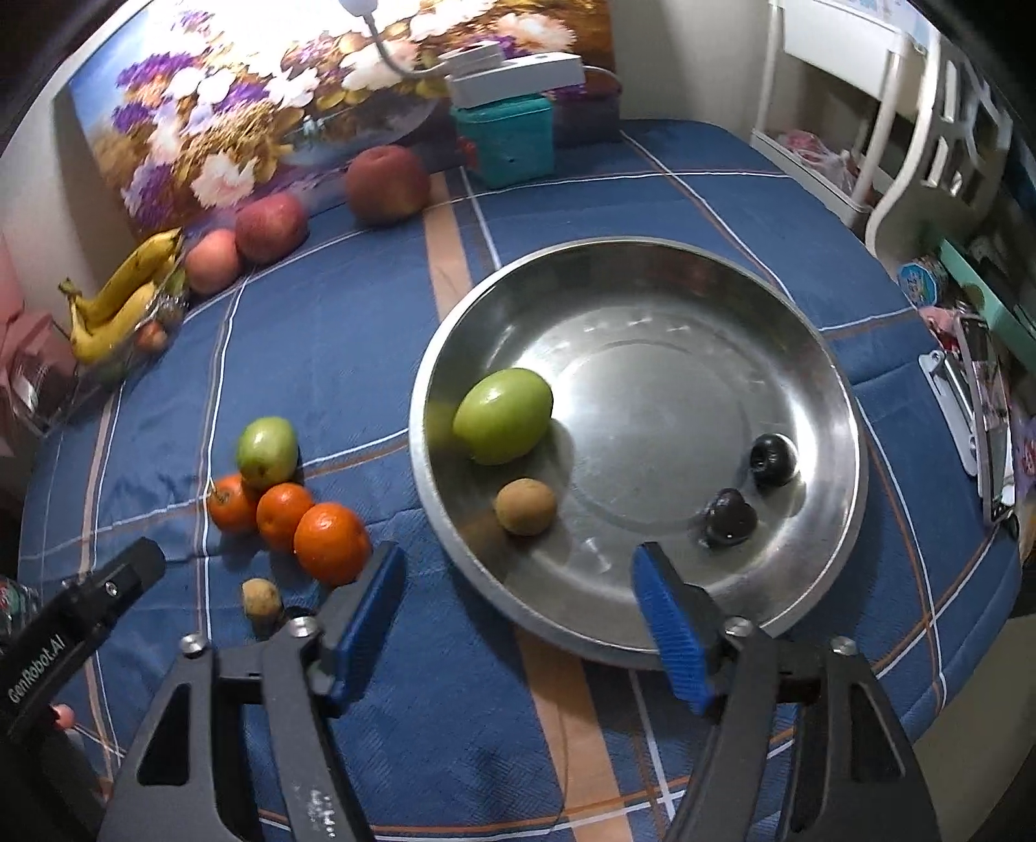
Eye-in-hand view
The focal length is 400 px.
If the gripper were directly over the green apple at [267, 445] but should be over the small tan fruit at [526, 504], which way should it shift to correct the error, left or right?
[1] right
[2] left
1
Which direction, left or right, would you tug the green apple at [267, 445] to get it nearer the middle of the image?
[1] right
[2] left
1
